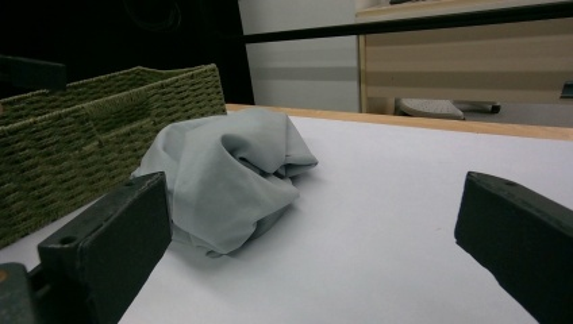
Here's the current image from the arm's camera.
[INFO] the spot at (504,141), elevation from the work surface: 0.0 cm.
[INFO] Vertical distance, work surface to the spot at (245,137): 8.8 cm.
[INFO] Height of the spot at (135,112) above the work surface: 8.9 cm.
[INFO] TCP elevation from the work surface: 13.0 cm.
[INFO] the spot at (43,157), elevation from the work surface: 7.7 cm.
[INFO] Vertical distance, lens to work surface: 18.8 cm.
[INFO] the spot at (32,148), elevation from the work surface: 9.1 cm.
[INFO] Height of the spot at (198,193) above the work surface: 6.5 cm.
